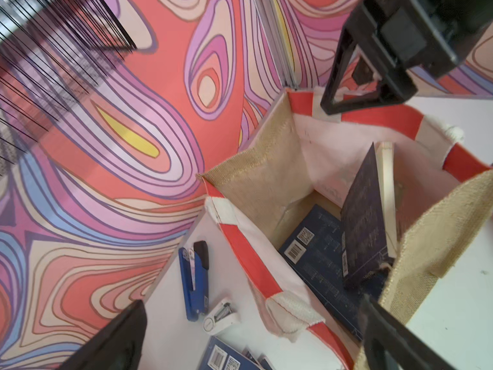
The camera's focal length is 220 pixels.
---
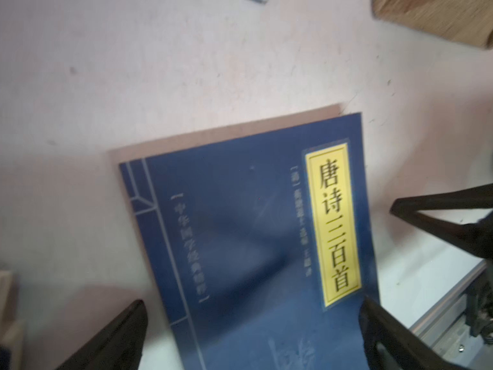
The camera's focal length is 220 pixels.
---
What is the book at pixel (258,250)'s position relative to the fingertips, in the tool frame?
Right by 0.4 centimeters, then up by 0.5 centimeters, then forward by 3.1 centimeters.

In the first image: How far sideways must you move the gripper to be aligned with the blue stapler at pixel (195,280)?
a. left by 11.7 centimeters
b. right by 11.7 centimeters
a.

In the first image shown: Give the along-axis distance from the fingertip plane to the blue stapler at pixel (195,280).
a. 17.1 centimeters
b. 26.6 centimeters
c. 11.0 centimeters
b.

